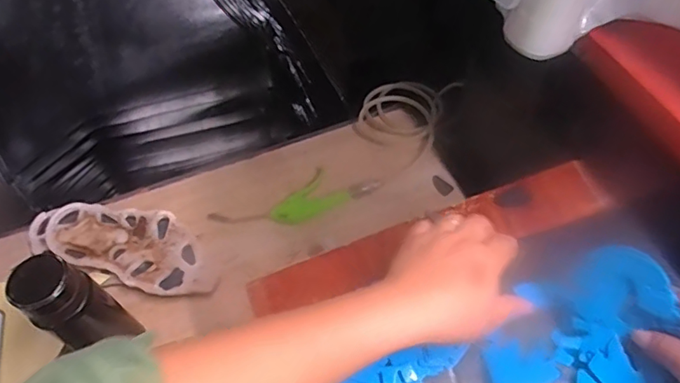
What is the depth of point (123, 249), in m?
0.746
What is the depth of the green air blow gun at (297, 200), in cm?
82.1
